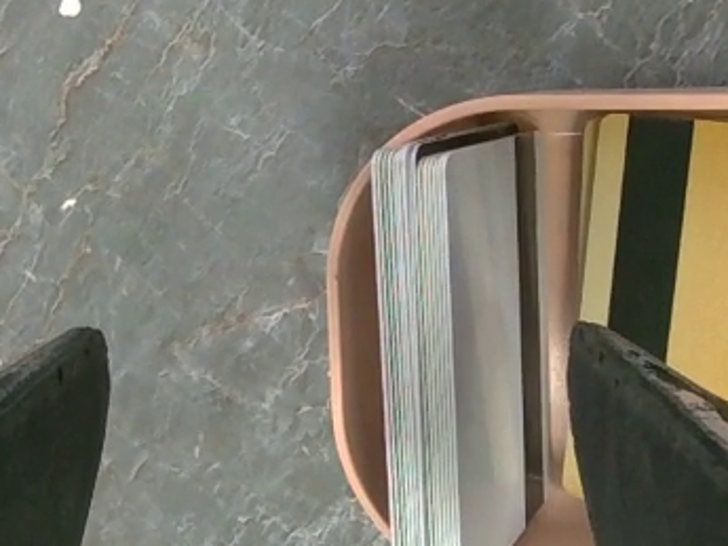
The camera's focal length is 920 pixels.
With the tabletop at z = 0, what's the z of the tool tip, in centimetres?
7.6

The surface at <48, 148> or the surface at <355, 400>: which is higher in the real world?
surface at <355, 400>

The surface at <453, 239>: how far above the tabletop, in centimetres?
5.6

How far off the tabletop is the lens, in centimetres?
20.8

